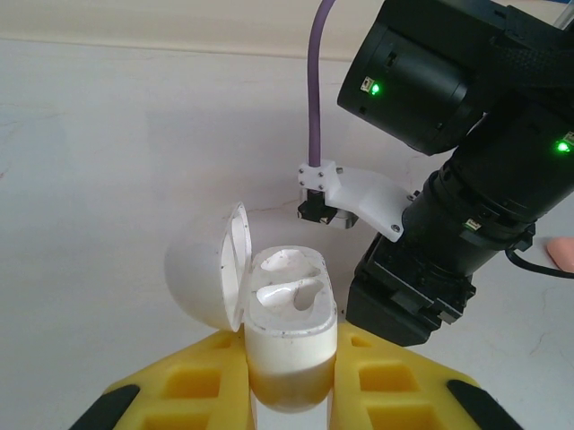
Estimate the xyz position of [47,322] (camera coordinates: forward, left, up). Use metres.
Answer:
(0.239, 0.165, -0.074)

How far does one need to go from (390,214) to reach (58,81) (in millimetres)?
396

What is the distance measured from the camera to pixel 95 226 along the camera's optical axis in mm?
293

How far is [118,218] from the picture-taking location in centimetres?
30.3

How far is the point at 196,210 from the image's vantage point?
327mm

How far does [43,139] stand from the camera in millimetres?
338

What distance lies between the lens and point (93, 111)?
1.238 ft

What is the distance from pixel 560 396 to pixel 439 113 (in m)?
0.289

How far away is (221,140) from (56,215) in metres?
0.179

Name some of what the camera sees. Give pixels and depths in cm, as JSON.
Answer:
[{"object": "lid", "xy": [216, 279], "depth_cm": 6.8}, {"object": "charging case", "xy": [287, 313], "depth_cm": 7.4}]

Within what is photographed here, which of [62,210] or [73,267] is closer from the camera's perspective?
[73,267]

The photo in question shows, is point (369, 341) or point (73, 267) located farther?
point (73, 267)

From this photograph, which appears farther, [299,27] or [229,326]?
[299,27]

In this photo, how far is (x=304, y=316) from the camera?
73 mm

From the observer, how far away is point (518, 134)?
0.159m

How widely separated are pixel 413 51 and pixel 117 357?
255mm

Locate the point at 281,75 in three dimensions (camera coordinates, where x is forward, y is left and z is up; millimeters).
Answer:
(511, 9, 202)

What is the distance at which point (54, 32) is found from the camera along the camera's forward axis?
1.467 ft
